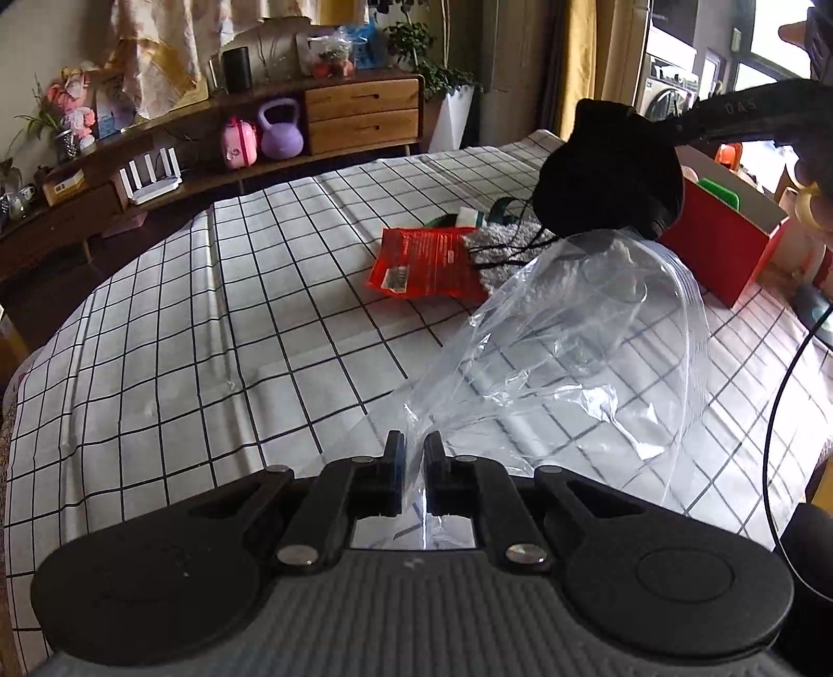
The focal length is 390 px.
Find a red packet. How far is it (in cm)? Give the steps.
Position in the image: (417, 262)
Endpoints: (374, 265), (470, 265)
Apparent size = 470 - 374 = 96 px
Physical size: about 8.9 cm
Depth = focal length * physical size / apparent size = 390 * 8.9 / 96 = 36.2 cm
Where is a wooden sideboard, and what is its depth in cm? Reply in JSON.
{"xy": [365, 111], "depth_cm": 142.0}
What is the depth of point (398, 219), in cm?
44.2
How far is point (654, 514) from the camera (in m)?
0.062
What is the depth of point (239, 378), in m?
0.277
